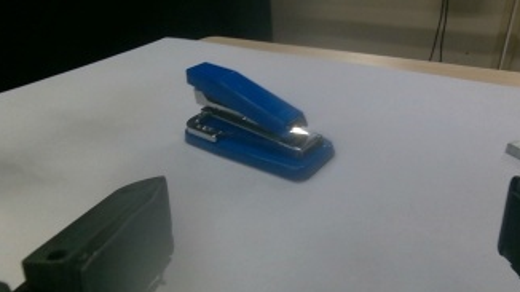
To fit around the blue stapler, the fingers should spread 5.8 cm.
